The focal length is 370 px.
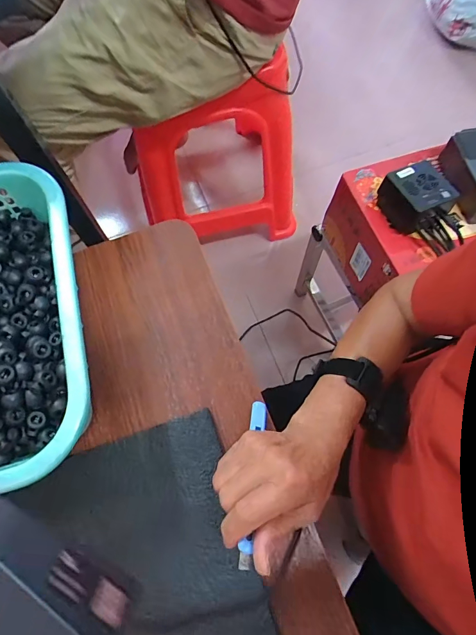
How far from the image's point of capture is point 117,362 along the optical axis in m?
0.39

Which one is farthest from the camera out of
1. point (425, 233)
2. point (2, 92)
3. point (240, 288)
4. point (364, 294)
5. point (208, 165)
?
point (208, 165)

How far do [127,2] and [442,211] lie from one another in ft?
1.66

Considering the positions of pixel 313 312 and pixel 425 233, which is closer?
pixel 425 233

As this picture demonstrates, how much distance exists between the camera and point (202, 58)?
54.6 cm

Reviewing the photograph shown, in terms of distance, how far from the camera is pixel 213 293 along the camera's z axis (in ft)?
1.39

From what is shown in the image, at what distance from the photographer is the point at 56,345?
0.33m

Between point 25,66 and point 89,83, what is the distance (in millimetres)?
83

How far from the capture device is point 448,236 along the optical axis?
53.1 cm

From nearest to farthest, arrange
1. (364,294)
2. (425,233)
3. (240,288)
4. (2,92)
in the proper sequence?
(2,92) → (425,233) → (364,294) → (240,288)

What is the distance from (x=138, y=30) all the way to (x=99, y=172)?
0.65m

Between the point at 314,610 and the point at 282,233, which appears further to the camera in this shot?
the point at 282,233

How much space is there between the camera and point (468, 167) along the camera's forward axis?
20.90 inches

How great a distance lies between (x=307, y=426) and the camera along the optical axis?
0.33 meters

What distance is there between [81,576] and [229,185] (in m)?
1.08

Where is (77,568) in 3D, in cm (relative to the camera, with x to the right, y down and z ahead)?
(-5.7, 8.9, 13.3)

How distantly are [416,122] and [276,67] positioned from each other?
92.1 centimetres

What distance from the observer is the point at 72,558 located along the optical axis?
13.3 centimetres

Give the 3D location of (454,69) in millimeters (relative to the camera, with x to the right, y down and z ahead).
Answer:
(712, -815, 1227)

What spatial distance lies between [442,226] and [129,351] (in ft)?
1.50

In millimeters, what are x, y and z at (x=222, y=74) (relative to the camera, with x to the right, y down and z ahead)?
(-24, -372, 571)

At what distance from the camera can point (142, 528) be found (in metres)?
0.33

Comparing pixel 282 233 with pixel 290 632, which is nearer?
pixel 290 632
